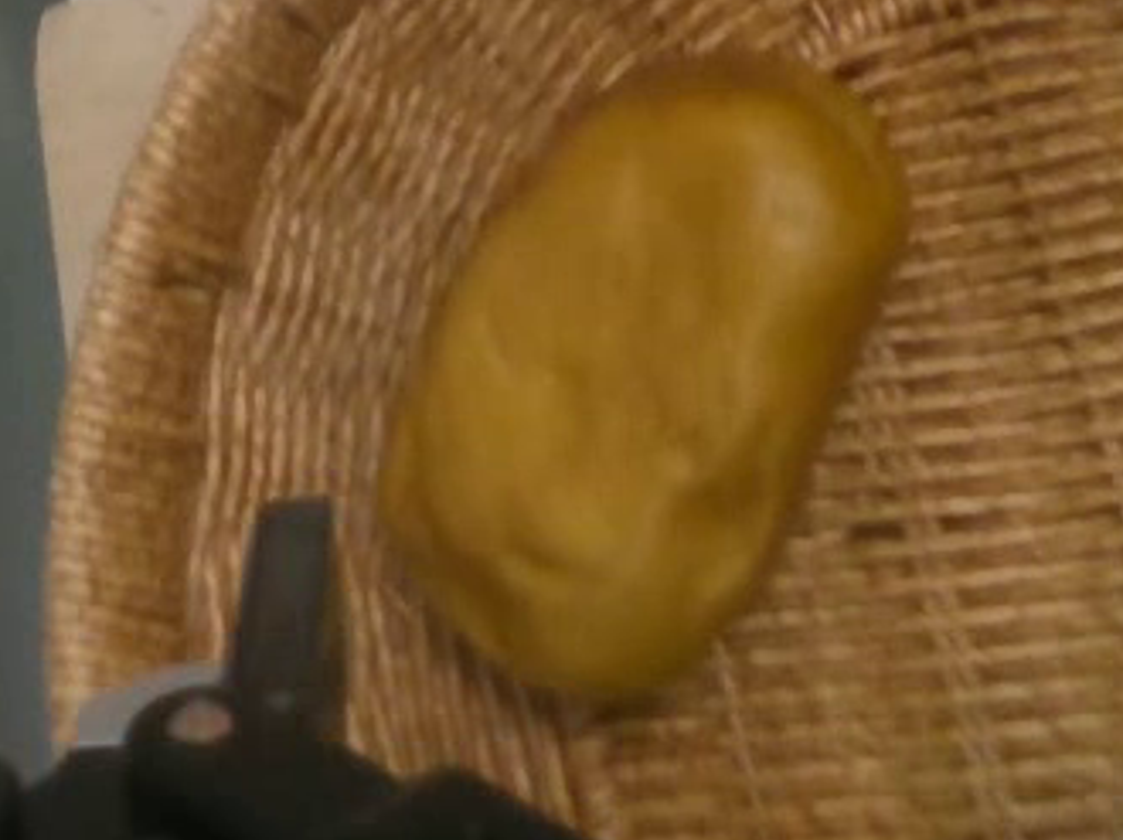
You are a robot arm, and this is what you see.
I'd like to know the width of the yellow-brown potato. 5.2 cm
How far into the scene is the yellow-brown potato, counting from the camera? 26.8 cm
From the image, estimate how long the yellow-brown potato really is. 8.8 cm
